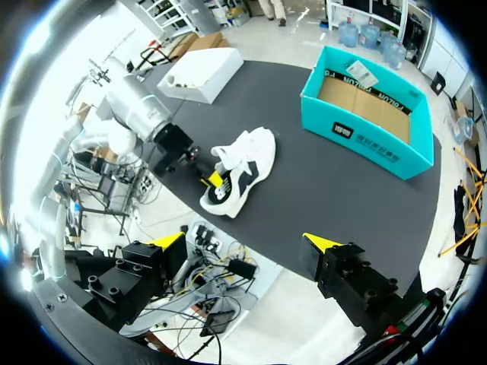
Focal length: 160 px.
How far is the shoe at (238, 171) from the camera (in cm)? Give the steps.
True span ≈ 23.7 cm
Opposite edges: (229, 215), (248, 133)
Span in the image = √((248 − 229)² + (215 − 133)²) = 84 px
Depth = focal length × true span ÷ span in the image = 160 × 23.7 ÷ 84 = 45.1 cm
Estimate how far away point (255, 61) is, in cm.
61.9
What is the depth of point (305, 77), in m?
0.515
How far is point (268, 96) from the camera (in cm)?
54.4
